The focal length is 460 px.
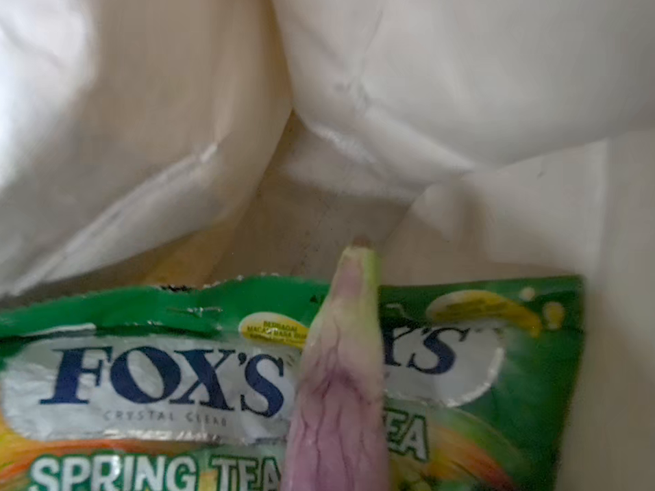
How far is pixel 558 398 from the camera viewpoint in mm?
135

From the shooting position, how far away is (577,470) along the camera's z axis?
0.125 meters

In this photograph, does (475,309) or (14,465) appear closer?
(14,465)

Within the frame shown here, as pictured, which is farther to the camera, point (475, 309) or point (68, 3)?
point (475, 309)

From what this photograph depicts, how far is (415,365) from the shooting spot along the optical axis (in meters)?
0.153

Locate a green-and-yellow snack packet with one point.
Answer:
(146, 448)

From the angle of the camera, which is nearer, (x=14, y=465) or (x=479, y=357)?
(x=14, y=465)

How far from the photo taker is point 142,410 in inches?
4.84

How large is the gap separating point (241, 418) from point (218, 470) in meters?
0.015

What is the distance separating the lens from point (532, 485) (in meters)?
0.129

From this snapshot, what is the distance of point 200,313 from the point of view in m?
0.145

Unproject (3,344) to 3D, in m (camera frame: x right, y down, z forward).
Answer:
(-0.099, 0.028, 0.124)

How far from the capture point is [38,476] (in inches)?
4.34

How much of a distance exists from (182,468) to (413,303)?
0.295 ft

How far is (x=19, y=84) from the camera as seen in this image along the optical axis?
5.8cm

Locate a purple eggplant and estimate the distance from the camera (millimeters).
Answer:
(334, 483), 118 millimeters

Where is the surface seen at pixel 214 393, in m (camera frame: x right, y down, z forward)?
(-0.035, 0.042, 0.133)

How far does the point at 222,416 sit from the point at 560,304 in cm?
9.9

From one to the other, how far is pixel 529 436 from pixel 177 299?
0.108 m
